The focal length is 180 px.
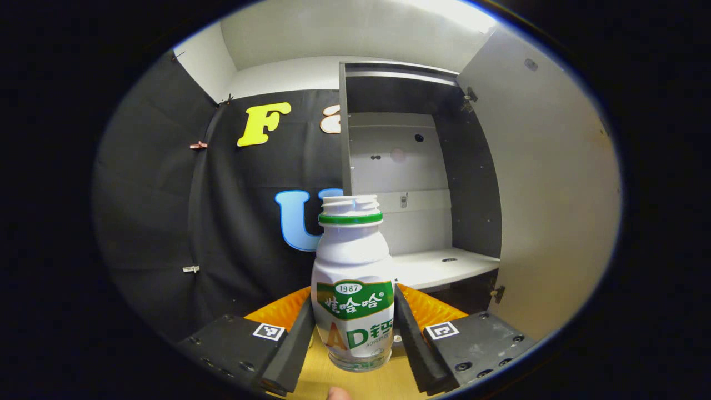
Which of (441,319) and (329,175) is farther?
(329,175)

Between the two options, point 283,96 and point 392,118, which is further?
point 283,96

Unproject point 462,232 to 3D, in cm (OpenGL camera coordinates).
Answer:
(36.0, -11.5, -50.1)

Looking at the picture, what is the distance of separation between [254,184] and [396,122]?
694mm

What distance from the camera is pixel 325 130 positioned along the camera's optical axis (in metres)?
0.831

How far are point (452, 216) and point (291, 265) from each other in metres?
0.696

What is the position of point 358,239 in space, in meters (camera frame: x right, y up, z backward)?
(0.003, -0.025, -0.103)

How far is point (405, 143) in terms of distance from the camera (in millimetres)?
619

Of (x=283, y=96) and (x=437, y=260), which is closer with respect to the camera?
(x=437, y=260)

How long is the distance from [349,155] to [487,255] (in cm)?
44.8

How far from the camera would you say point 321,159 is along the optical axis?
0.791 meters

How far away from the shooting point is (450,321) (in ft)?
0.228

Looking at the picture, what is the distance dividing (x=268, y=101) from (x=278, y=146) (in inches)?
15.81

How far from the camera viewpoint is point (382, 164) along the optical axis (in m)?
0.607

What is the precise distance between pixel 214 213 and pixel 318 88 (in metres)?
1.032

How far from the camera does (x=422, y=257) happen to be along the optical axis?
0.487m

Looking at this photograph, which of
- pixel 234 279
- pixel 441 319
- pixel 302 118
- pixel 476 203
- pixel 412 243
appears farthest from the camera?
pixel 302 118

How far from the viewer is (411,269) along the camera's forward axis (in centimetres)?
39.4

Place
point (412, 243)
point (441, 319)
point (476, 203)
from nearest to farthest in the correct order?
point (441, 319)
point (476, 203)
point (412, 243)

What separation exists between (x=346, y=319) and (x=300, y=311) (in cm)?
3.3

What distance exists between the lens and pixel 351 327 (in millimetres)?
88

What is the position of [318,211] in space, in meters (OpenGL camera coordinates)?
(-0.152, -0.046, -0.748)

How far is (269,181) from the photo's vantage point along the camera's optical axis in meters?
0.743
